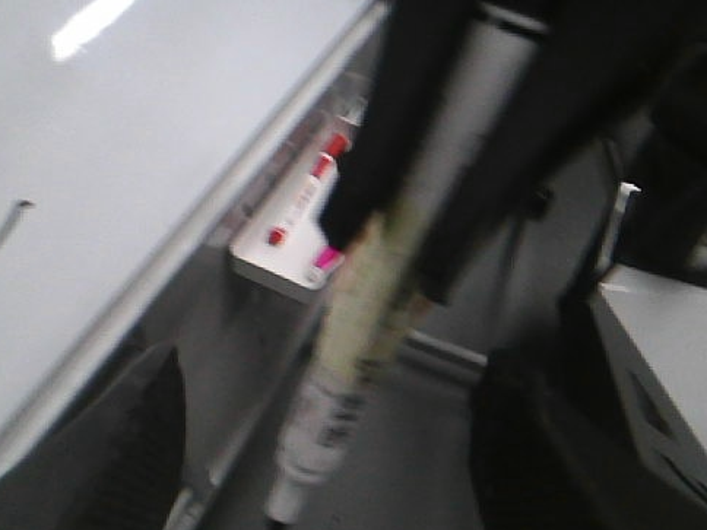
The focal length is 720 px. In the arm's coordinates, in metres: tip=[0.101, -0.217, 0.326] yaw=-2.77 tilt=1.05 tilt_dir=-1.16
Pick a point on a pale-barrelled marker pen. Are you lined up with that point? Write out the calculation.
Pale-barrelled marker pen: at (341, 384)
Spot straight below the gripper: (338, 483)
Gap right in the picture ≈ 0.002 m
Gap up in the picture ≈ 0.012 m
Picture right, in the arm's axes = (cos(yaw), sin(yaw)) = (cos(-2.77), sin(-2.77)) = (-0.932, -0.363)
Picture up, in the arm's axes = (-sin(yaw), cos(yaw)) = (0.363, -0.932)
Move = gap right × picture right + gap up × picture up = 0.002 × (-0.932, -0.363) + 0.012 × (0.363, -0.932) = (0.002, -0.012) m
New position = tip + move = (0.101, -0.217) + (0.002, -0.012) = (0.103, -0.229) m
Distance to move = √(0.002² + (-0.012)²) = 0.012 m
Lined up (within 0.02 m)? 0.012 < 0.02, so yes
